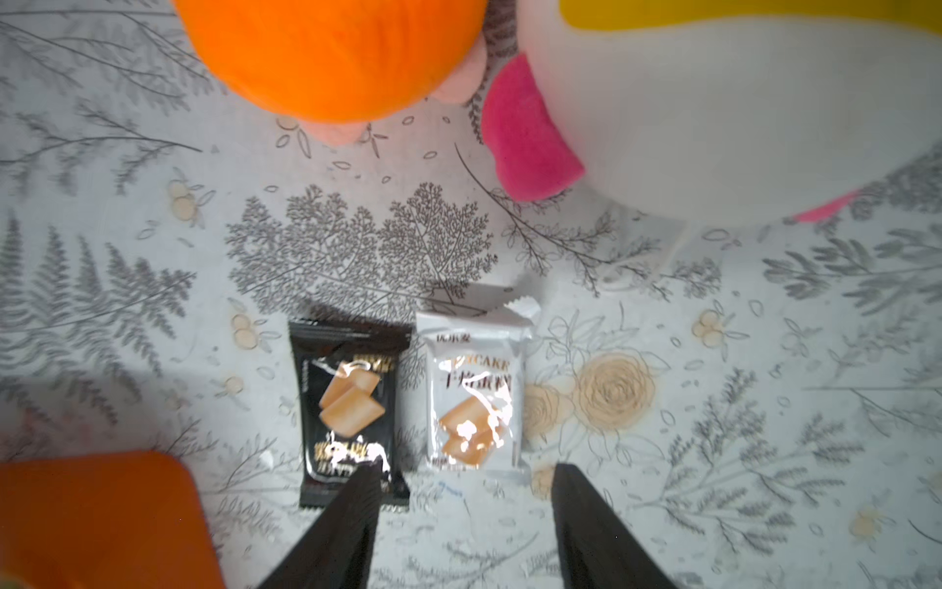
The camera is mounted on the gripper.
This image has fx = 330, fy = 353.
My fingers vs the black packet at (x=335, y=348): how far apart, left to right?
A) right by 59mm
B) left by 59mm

B

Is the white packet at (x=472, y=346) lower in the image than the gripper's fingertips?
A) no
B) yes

A

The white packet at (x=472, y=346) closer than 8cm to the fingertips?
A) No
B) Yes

B

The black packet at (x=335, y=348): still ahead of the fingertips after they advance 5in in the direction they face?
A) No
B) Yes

A

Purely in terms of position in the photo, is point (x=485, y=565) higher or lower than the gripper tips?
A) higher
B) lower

B

